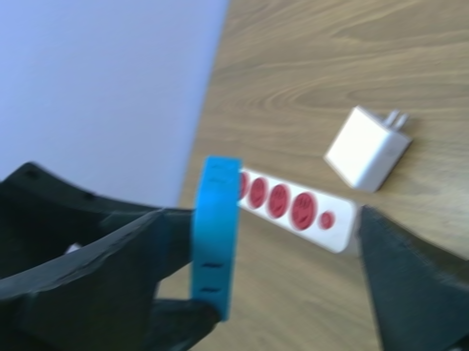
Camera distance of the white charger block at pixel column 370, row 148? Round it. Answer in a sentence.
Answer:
That's 31 cm.
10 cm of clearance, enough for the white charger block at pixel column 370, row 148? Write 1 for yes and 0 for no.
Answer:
1
